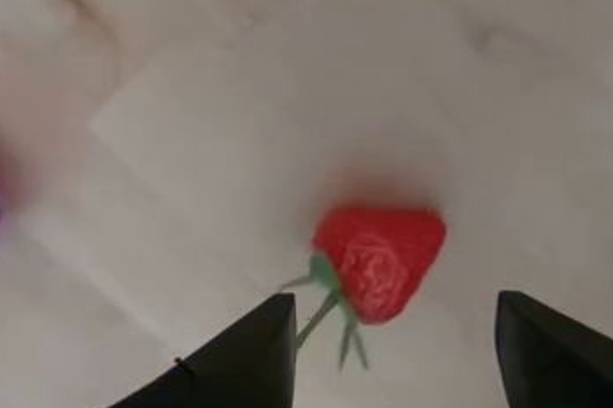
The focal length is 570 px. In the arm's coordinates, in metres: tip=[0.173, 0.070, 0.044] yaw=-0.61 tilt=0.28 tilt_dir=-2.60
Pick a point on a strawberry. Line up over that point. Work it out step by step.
Strawberry: pixel (379, 263)
Spot straight below the gripper: (402, 172)
Offset right in the picture ≈ -0.004 m
Offset up in the picture ≈ -0.011 m
Picture right, in the arm's axes = (cos(yaw), sin(yaw)) = (cos(-0.61), sin(-0.61)) = (0.820, -0.573)
Picture up, in the arm's axes = (-sin(yaw), cos(yaw)) = (0.573, 0.820)
Move = offset right × picture right + offset up × picture up = -0.004 × (0.820, -0.573) + (-0.011) × (0.573, 0.820) = (-0.010, -0.007) m
Target = tip + move = (0.173, 0.070) + (-0.010, -0.007) = (0.163, 0.063) m
Distance to move = √((-0.010)² + (-0.007)²) = 0.012 m
Lined up before moving (within 0.02 m)? 0.012 < 0.02, so yes
